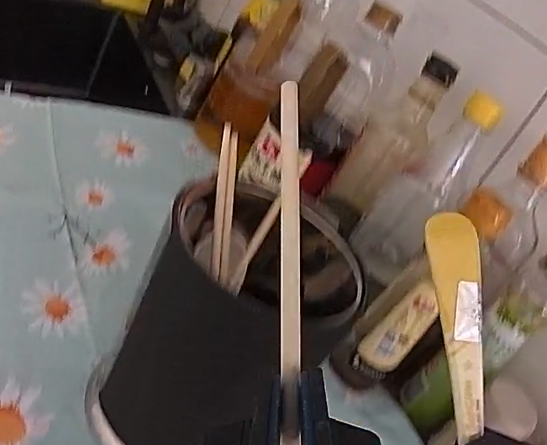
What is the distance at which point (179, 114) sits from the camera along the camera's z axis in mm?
678

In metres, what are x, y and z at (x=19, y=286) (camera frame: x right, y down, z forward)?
(-0.190, 0.045, 0.354)

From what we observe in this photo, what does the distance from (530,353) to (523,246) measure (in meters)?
0.103

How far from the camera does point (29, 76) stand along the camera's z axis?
0.903 meters

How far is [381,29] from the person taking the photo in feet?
1.585

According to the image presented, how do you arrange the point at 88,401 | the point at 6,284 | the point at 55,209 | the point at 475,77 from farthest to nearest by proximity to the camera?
the point at 475,77 > the point at 55,209 > the point at 6,284 > the point at 88,401

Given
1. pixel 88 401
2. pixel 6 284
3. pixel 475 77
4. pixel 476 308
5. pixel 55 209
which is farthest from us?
pixel 475 77

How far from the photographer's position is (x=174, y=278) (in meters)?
0.224

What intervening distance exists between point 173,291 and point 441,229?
0.400ft

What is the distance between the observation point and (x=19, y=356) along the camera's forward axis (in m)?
0.312

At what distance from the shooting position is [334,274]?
284 mm

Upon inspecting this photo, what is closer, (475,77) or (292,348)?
(292,348)

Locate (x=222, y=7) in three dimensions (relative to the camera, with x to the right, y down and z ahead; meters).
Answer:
(-0.096, -0.393, 0.892)

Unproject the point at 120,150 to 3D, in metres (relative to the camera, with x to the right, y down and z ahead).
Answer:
(-0.168, -0.081, 0.552)

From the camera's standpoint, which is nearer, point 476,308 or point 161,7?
point 476,308

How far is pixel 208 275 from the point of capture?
0.211 metres

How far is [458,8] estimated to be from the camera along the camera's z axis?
48.8cm

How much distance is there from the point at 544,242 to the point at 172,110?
48.8 cm

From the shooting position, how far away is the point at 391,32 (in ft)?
1.593

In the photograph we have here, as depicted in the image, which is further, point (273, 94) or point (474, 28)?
point (273, 94)

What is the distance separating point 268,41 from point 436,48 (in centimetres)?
18.4

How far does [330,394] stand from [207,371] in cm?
21.0

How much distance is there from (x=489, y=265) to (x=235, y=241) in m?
0.215
